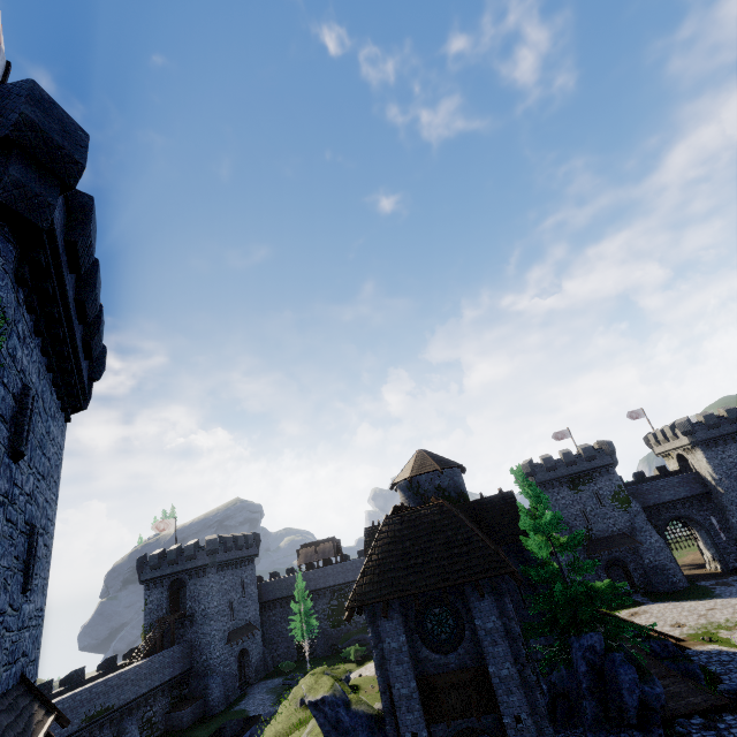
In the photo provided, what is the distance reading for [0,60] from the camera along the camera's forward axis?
9.86 m

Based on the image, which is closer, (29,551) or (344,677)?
(29,551)

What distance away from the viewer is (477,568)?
49.0 feet

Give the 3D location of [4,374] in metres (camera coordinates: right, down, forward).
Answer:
(-7.05, 0.12, 7.13)

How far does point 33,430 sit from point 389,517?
14.2 m

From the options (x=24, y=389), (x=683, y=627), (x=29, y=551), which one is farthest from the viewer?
(x=683, y=627)

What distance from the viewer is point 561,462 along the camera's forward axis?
48.8m

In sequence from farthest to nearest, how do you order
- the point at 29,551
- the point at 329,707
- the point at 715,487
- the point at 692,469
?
the point at 692,469 > the point at 715,487 > the point at 329,707 > the point at 29,551

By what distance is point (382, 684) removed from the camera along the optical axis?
14617 millimetres

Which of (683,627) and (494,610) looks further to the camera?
(683,627)

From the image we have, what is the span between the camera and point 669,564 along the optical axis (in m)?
42.1

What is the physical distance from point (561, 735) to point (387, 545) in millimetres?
8581

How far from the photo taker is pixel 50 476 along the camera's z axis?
454 inches

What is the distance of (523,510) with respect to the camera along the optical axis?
1847 cm

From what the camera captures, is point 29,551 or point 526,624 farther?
point 526,624

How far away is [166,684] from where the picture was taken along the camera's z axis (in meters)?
38.1

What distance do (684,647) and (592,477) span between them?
27151 mm

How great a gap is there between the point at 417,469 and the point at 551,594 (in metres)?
13.8

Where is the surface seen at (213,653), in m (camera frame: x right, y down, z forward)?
(-17.48, 32.17, 41.59)

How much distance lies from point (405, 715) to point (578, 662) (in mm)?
6753

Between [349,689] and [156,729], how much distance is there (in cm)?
2882

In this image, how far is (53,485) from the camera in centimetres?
1209

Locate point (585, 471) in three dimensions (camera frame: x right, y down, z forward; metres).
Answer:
(28.18, 13.38, 47.84)
